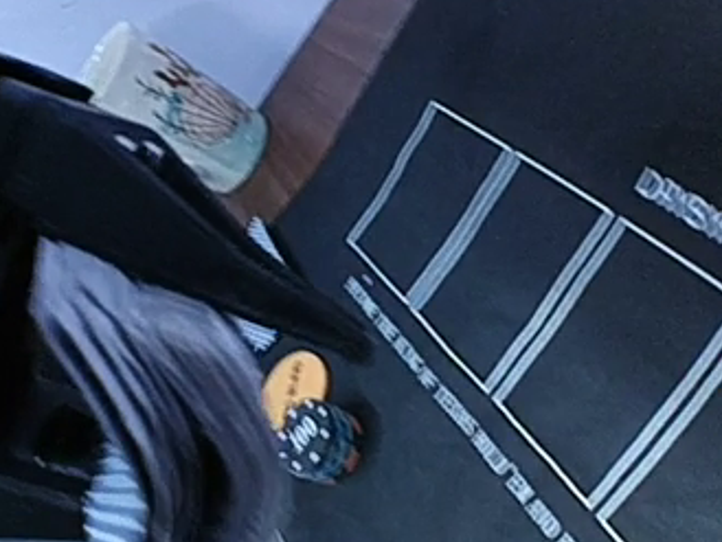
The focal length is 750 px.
is the camera less than 500 millimetres away from the spot at [444, 207]
Yes or no?
Yes.
Compute the depth of the spot at [674, 529] in camera coordinates. (in millimeters) Roughly is fine. Number only.
236
What distance separates the spot at [444, 207] from the spot at [701, 88] in millimeters? Roughly is fine. Number only.
148
How far is the spot at [435, 229] from me, looking through this camera in millimeters? Roughly is fine. Number only.
388
Camera-to-spot at [194, 510] range in millimeters? Roughly is fine. Number only.
101
i need the depth for the spot at [655, 288]
(in millimeters) Roughly is fine. Number only.
281
What is the depth value of the spot at [371, 82] in millimeters? Roughly is fine. Number only.
478
How far would I have to move to get from the spot at [371, 82] to the spot at [194, 510] in a straight line in millimeters? Roughly is fine. Number only.
410
